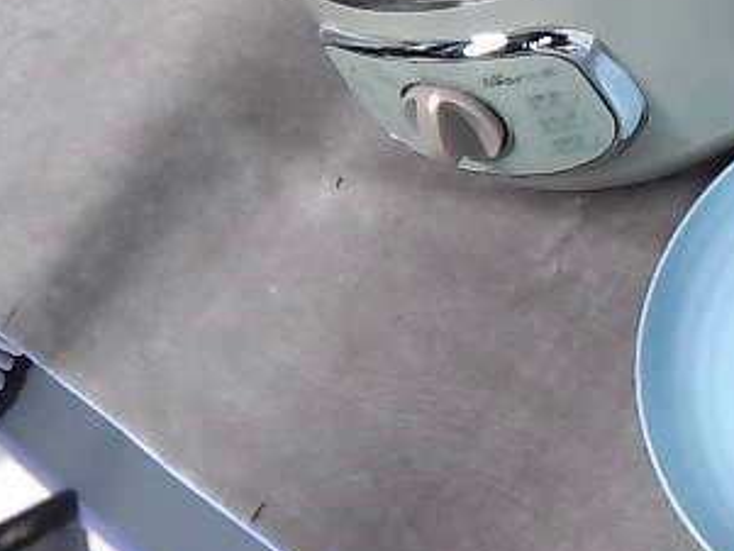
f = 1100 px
**Question:** Could a parallel gripper set to 2 cm close around the knob? True or false?
**Answer:** False.

